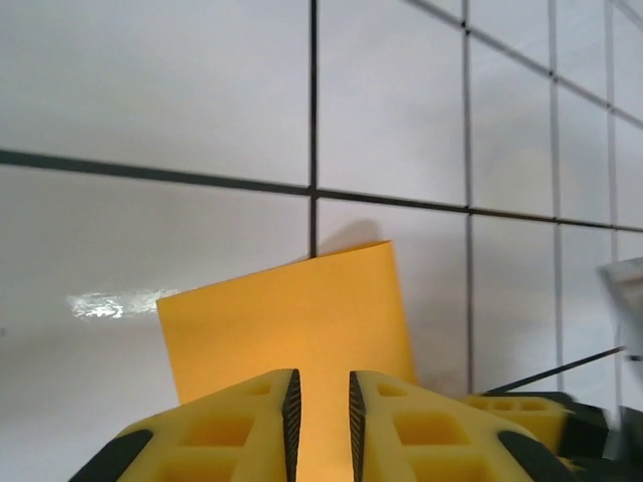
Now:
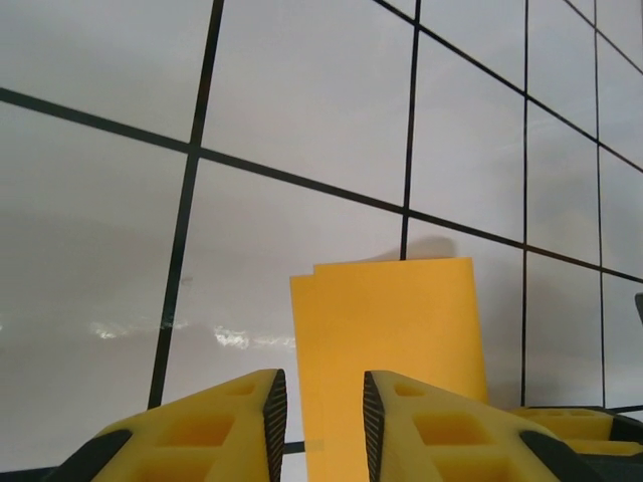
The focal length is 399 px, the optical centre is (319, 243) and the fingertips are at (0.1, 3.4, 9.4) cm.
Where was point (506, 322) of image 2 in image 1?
[446, 304]
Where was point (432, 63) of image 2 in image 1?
[341, 2]
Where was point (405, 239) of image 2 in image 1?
[314, 229]
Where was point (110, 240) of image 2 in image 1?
out of view
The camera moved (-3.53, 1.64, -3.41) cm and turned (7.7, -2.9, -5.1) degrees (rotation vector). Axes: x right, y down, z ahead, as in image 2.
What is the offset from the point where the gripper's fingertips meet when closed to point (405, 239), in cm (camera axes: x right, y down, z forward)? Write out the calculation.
Same point in image 1: (314, 229)
Lens distortion: small
With the camera's turn undone = (314, 229) rotated by (-7.7, 2.9, 5.1) degrees = (333, 283)
Disparity in x = 333 - 405 = -72 px
Pixels from centre = 333 - 319 = 14 px
Depth = (focal length * move right - pixels from centre * move ahead) / disparity = (399 * (-3.53) - 14 * (-3.41)) / (-72) = (-1408.47 - (-47.74)) / (-72) = -1360.73 / (-72) = 18.9 cm
Right of the camera = (x - centre x) * depth / focal length = (405 - 319) * 18.9 / 399 = 4.1 cm
Down from the camera = (y - centre y) * depth / focal length = (239 - 243) * 18.9 / 399 = -0.2 cm
Offset = (right, down, depth) - fingertips = (4.1, -0.2, 18.9) - (0.1, 3.4, 9.4) = (4.0, -3.6, 9.5) cm
Would the fingertips close on that exact spot? no
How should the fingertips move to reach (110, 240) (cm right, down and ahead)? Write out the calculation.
Same point in image 1: out of view, so can't triangulate
Estimated depth ≈ 11.9 cm
Right of the camera = (x - centre x) * depth / focal length = (110 - 319) * 11.9 / 399 = -6.2 cm
Down from the camera = (y - centre y) * depth / focal length = (240 - 243) * 11.9 / 399 = -0.1 cm
Offset = (right, down, depth) - fingertips = (-6.2, -0.1, 11.9) - (0.1, 3.4, 9.4) = (-6.3, -3.5, 2.5) cm
Would the fingertips close on that exact spot? no
